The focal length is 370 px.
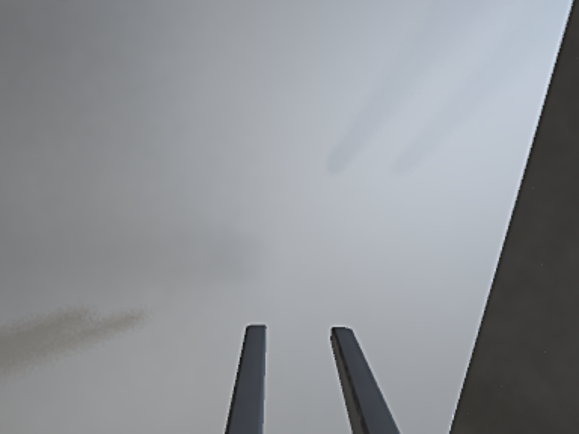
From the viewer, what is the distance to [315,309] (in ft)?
0.61

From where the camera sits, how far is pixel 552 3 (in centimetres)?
15.8

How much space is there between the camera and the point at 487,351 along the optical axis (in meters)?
0.76

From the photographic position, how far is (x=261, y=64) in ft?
0.51

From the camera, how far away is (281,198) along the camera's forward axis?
0.17 m

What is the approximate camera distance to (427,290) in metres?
0.19

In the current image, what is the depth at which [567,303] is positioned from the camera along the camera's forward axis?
585 mm
